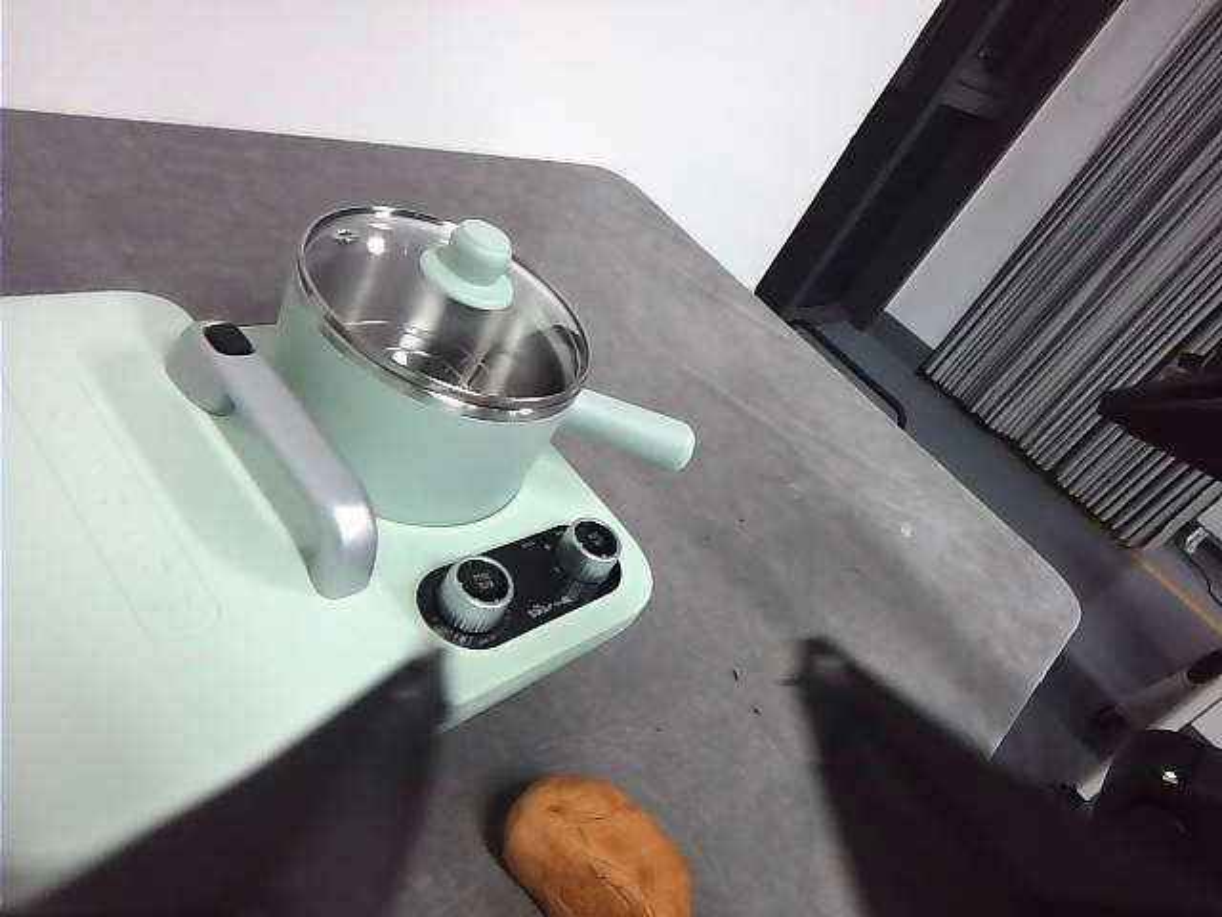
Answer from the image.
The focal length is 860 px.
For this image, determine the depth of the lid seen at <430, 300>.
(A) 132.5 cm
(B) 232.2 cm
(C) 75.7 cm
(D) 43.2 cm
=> D
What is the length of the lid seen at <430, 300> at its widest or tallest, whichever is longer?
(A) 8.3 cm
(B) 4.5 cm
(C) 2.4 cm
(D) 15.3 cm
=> D
